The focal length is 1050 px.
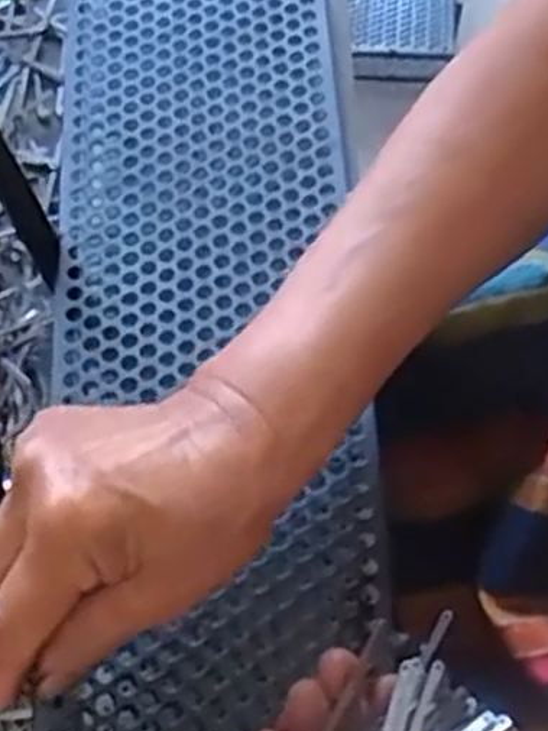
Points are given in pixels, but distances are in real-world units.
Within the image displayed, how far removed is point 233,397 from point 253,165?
0.198 m

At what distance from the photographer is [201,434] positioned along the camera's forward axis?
347 mm

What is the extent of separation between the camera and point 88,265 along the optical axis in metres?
0.504

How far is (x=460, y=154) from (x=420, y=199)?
0.022 metres

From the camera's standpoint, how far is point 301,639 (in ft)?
1.315

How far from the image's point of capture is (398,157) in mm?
392

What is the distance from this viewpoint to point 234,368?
37.4 cm

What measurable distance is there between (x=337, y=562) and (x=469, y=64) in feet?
0.663

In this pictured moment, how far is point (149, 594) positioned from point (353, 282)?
12.8 cm

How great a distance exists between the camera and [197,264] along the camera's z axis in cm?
50.0

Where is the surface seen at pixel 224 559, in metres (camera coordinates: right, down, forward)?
(-0.016, 0.063, 0.340)

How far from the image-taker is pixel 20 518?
32.7 centimetres

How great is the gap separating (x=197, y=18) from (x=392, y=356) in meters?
0.286

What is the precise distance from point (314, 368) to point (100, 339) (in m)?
0.151

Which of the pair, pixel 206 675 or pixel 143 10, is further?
pixel 143 10

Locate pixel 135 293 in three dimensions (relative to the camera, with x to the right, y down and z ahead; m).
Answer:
(-0.066, -0.034, 0.494)

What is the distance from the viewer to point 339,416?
0.365m

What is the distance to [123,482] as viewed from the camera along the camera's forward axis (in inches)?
12.67

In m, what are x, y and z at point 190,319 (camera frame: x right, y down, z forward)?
(-0.039, -0.021, 0.485)
